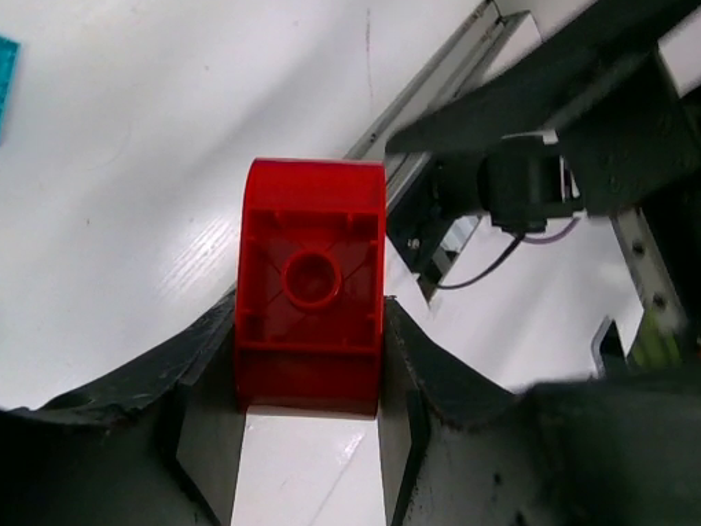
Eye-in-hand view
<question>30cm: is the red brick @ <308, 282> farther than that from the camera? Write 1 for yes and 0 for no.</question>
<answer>0</answer>
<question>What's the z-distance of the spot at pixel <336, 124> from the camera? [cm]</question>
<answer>The camera is 49.2cm from the spot at pixel <336, 124>.</answer>
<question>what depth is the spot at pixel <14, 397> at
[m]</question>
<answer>I'd say 0.325m.</answer>
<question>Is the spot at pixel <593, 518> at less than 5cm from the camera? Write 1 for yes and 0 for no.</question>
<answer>1</answer>
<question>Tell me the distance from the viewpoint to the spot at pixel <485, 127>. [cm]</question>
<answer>About 19.4cm.</answer>
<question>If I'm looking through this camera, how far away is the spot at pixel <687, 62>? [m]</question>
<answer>The camera is 0.637m from the spot at pixel <687, 62>.</answer>
